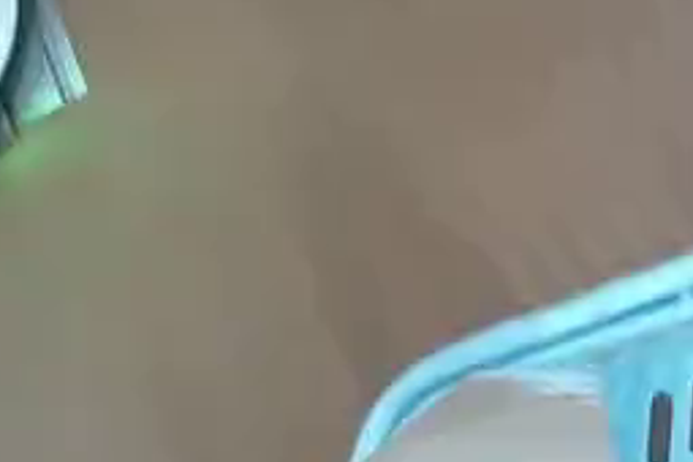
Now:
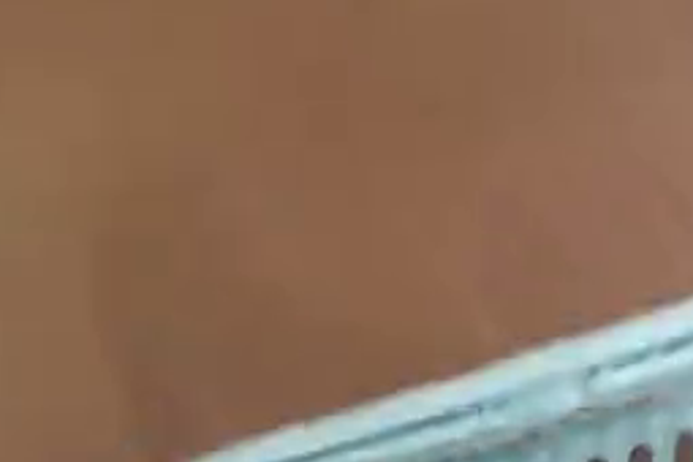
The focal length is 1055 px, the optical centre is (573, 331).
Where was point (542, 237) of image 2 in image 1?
out of view
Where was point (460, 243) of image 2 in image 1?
[640, 142]
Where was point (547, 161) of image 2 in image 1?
out of view
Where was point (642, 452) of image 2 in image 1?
out of view
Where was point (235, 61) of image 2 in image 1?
out of view
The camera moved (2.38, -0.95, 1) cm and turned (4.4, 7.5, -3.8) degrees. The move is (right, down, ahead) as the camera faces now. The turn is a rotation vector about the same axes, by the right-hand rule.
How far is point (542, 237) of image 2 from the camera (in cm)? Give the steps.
Match in image 1: out of view, so can't triangulate
Depth: about 49.4 cm
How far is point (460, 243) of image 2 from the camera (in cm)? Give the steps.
Match in image 1: (640, 142)
Lens distortion: small
With the camera's turn undone = (640, 142) rotated by (-4.4, -7.5, 3.8) degrees = (511, 225)
Shift in x = 511 - 460 = 51 px
Pixels from centre = 511 - 573 = -62 px
Depth = (focal length * move right - pixels from centre * move ahead) / shift = (1055 * 2.38 - (-62) * 1) / 51 = (2510.9 - (-62)) / 51 = 2572.9 / 51 = 50.4 cm
